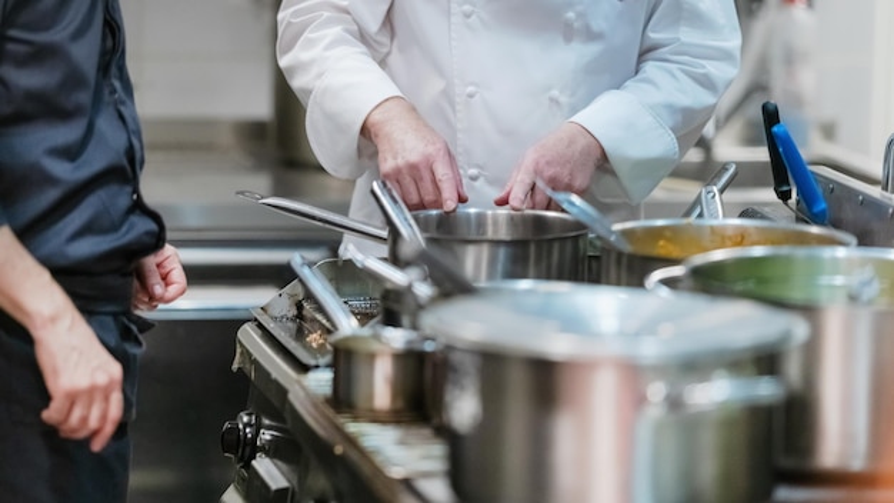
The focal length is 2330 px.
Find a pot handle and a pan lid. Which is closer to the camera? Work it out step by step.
Pot handle: at (317, 216), depth: about 268.2 cm
Pan lid: at (609, 323), depth: about 207.5 cm
Compare the depths: 207.5 < 268.2
Answer: pan lid
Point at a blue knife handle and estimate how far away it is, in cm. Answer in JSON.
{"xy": [801, 176], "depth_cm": 275.2}
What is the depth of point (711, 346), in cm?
195.2
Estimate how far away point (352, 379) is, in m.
2.306
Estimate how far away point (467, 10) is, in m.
3.122
